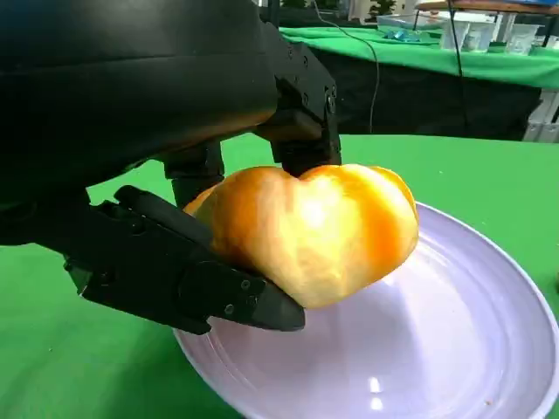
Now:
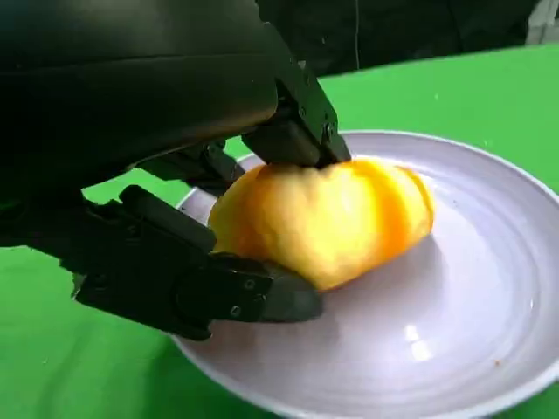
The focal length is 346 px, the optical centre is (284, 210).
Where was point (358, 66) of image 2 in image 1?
[370, 131]
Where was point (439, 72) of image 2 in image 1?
[444, 149]
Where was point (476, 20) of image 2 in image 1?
[483, 109]
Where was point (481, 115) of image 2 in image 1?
[477, 196]
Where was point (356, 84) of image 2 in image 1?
[368, 145]
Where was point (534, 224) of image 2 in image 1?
[512, 303]
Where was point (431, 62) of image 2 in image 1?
[438, 139]
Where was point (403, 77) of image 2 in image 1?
[411, 147]
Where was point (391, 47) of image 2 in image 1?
[403, 117]
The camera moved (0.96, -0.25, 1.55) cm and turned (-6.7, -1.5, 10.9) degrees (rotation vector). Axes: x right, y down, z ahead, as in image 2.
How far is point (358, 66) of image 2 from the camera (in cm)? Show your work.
Same point in image 1: (370, 131)
Lens distortion: small
Corrected for the turn = (370, 131) rotated by (6.7, 1.5, -10.9) degrees = (362, 70)
Parallax in x = 362 − 358 = 4 px, too small to triangulate
Depth by eye ≈ 75.7 cm
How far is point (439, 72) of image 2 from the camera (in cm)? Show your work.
Same point in image 1: (444, 149)
Lens distortion: small
Corrected for the turn = (444, 149) rotated by (6.7, 1.5, -10.9) degrees = (442, 74)
Parallax in x = 442 − 439 = 3 px, too small to triangulate
Depth by eye ≈ 41.0 cm
